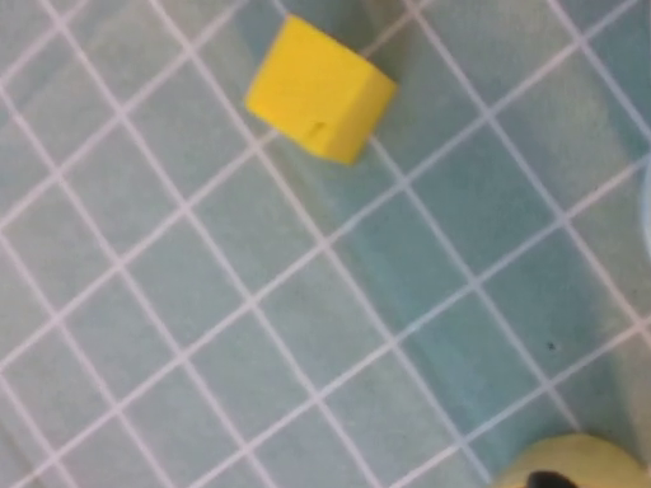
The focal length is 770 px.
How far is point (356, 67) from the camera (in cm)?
26.0
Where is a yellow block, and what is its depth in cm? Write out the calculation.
Position in the image: (323, 95)
Opposite edges: (264, 59), (373, 127)
Span in the image = √((373 − 264)² + (127 − 59)²) = 128 px
True span ≈ 4.6 cm
Depth = focal length × true span ÷ span in the image = 770 × 4.6 ÷ 128 = 27.7 cm
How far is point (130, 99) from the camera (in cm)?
32.2
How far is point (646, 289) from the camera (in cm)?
28.2
